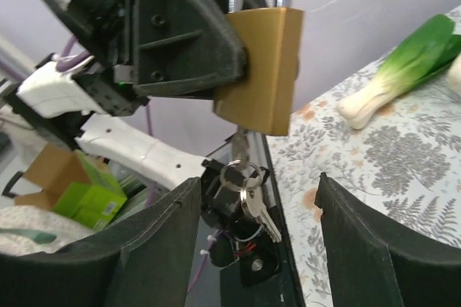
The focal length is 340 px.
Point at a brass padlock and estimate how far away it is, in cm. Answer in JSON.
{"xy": [256, 104], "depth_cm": 12.7}
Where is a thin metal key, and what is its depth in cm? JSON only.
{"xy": [261, 217], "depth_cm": 54.2}
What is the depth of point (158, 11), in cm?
17.9
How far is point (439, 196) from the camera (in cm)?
42.3
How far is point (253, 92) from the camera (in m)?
0.13
